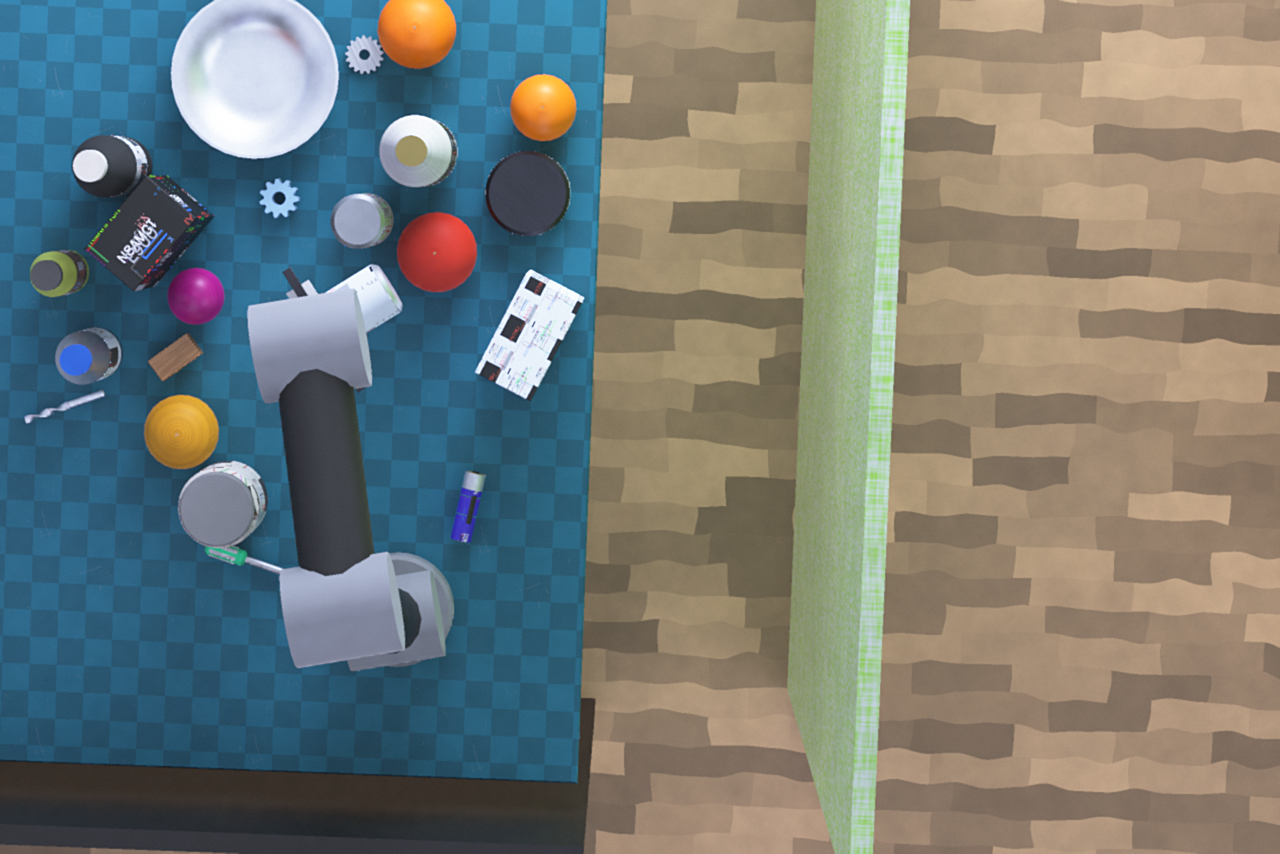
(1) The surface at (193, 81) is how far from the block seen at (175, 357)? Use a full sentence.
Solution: A straight line from the block seen at (175, 357) to the surface at (193, 81) would be 0.28 m long.
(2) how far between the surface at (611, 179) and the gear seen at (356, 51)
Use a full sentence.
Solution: In the real scene, the surface at (611, 179) and the gear seen at (356, 51) are separated by 0.90 m, point to point.
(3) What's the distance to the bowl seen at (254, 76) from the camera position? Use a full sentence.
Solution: The range from the camera to the bowl seen at (254, 76) is 3.76 m.
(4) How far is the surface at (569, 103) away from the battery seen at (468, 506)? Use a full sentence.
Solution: The Euclidean distance from the surface at (569, 103) to the battery seen at (468, 506) measures 0.42 m.
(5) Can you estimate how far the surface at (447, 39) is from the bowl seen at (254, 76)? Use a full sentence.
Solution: The vector from the bowl seen at (254, 76) to the surface at (447, 39) has a length of 0.21 m.
